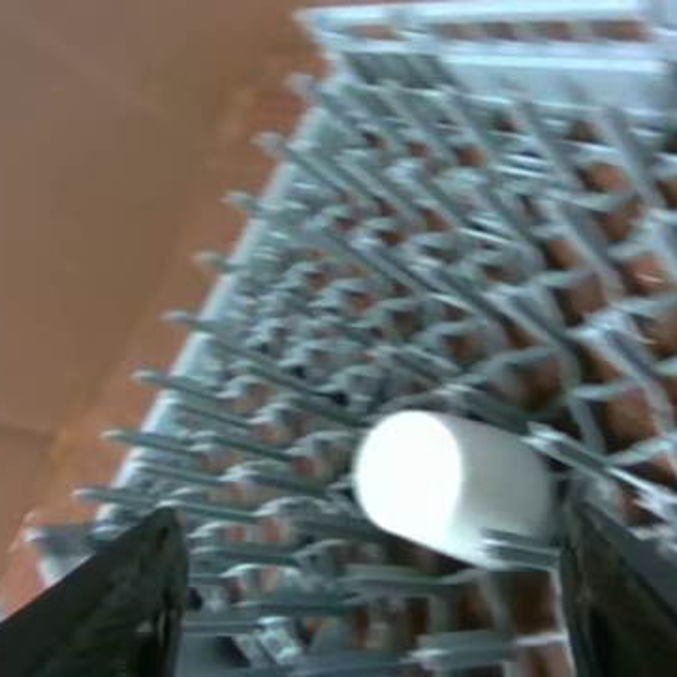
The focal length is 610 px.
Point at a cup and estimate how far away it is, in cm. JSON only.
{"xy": [446, 484], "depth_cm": 27.2}
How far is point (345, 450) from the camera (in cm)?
43.4
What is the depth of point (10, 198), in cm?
60.3
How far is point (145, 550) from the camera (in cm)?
7.9
